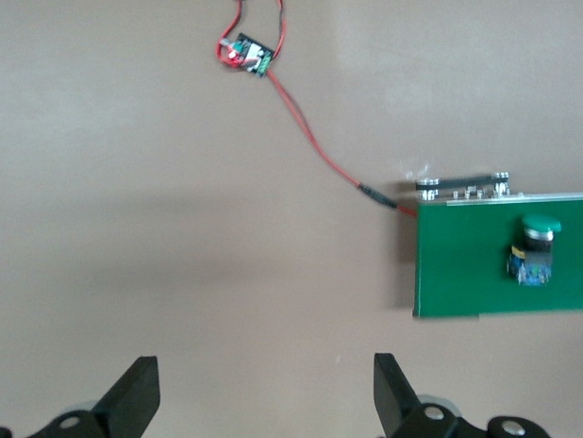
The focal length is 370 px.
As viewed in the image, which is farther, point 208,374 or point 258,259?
point 208,374

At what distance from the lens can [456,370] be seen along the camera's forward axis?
1.835 feet

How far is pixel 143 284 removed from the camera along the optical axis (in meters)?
0.537

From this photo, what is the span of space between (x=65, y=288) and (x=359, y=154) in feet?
1.550

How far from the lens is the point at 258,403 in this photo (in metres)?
0.580

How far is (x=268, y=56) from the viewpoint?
455 mm

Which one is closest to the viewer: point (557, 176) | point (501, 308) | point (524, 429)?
point (524, 429)

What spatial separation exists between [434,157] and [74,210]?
0.503 meters

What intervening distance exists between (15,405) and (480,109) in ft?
2.743

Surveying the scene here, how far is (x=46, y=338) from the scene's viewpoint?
0.561m

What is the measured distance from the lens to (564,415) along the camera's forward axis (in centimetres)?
57.3

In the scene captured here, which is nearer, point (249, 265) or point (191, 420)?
point (249, 265)

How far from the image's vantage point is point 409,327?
54.4 cm

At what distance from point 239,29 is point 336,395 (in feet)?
1.790

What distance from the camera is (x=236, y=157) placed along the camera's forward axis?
0.493 metres

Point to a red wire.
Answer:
(308, 135)

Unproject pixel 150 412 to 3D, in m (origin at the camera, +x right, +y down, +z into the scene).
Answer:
(-0.055, 0.076, 0.141)

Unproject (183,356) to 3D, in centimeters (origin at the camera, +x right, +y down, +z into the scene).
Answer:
(-16.8, 21.4, 56.4)
